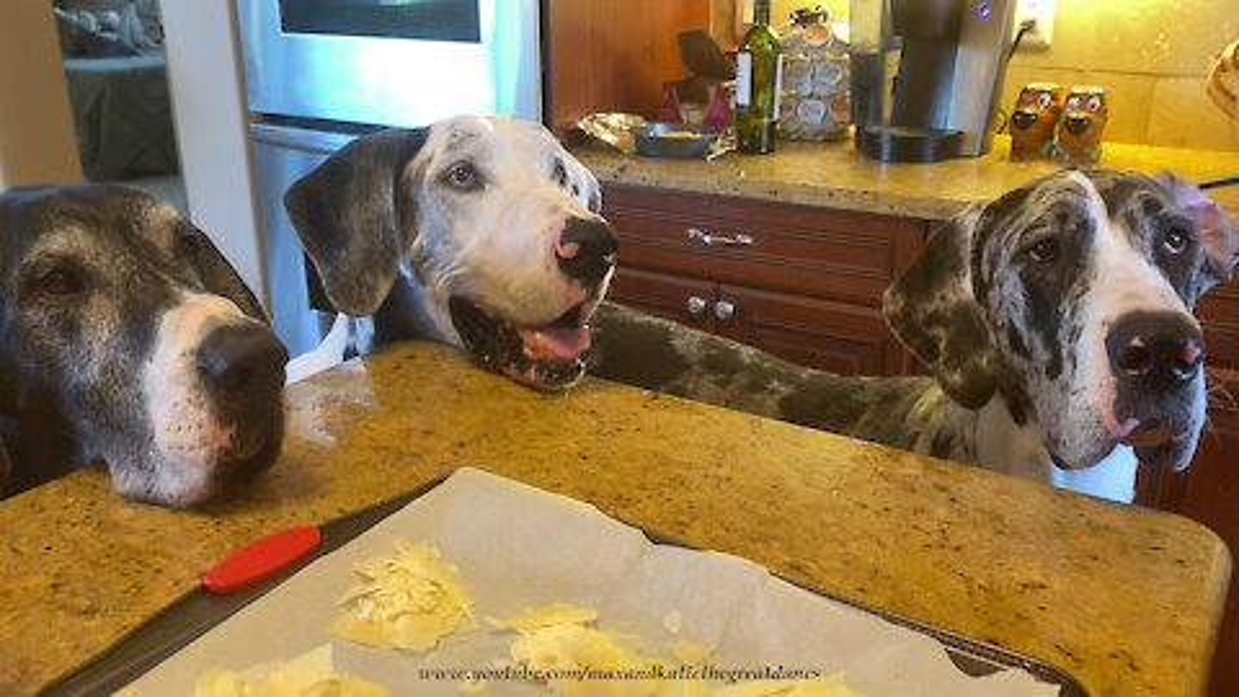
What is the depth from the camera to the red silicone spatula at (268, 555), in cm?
83.6
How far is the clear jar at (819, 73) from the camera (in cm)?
277.1
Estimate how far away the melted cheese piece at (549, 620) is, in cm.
77.1
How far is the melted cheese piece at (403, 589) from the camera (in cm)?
77.2
